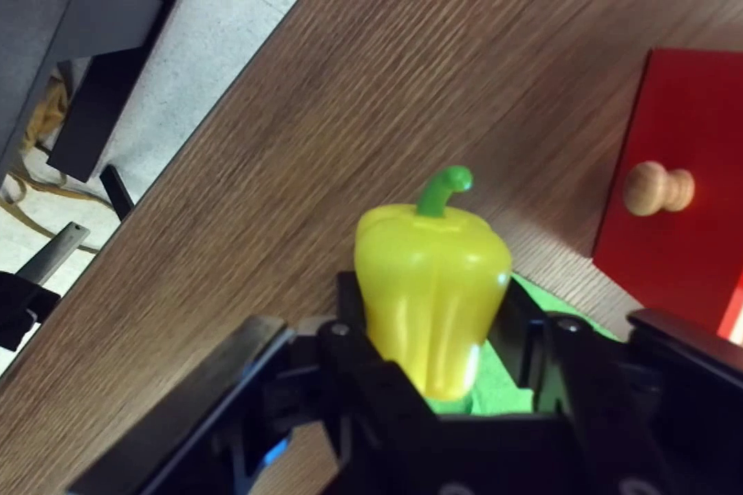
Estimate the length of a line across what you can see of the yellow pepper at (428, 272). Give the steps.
Real size ≈ 5.8 cm
Opposite edges: (394, 204), (477, 372)
Size in pixels = √((477 − 394)² + (372 − 204)²) = 187 px
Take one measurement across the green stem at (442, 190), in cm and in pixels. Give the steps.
Real size ≈ 1.9 cm
Opposite edges: (420, 214), (465, 168)
Size in pixels = √((465 − 420)² + (214 − 168)²) = 64 px
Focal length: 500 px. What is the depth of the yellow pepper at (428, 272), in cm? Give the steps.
Distance = focal length × real size ÷ size in pixels = 500 × 5.8 ÷ 187 = 15.5 cm
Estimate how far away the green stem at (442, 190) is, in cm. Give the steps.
Distance = focal length × real size ÷ size in pixels = 500 × 1.9 ÷ 64 = 14.8 cm
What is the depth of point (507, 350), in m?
0.149
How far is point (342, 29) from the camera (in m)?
0.220
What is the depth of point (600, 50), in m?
0.237
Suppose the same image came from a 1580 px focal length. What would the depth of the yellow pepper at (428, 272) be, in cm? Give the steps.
Distance = focal length × real size ÷ size in pixels = 1580 × 5.8 ÷ 187 = 49.0 cm
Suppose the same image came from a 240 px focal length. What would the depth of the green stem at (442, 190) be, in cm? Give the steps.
Distance = focal length × real size ÷ size in pixels = 240 × 1.9 ÷ 64 = 7.1 cm
